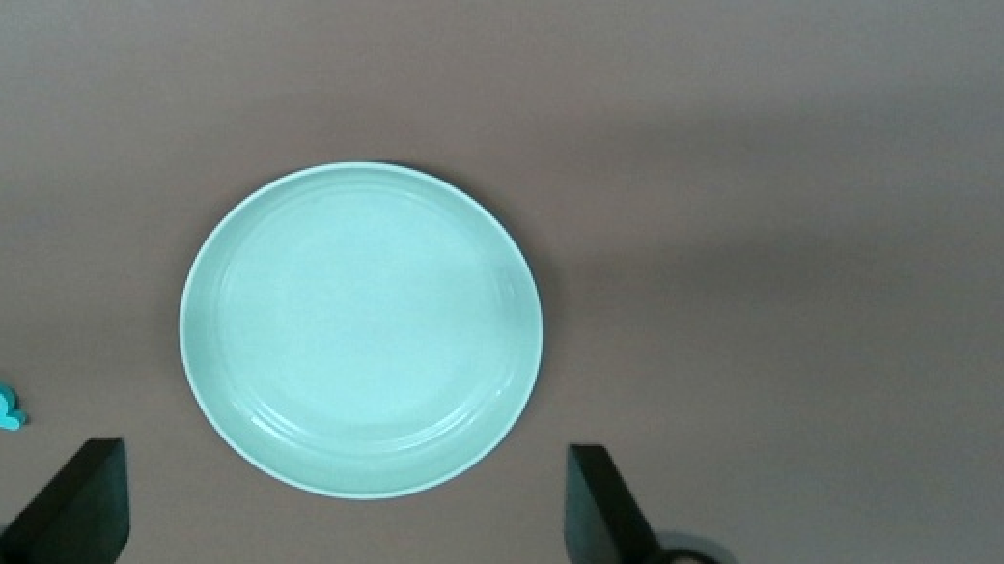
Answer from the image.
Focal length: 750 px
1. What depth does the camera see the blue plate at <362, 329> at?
Its depth is about 43.0 cm.
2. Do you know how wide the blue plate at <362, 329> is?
Maybe 19.8 cm.
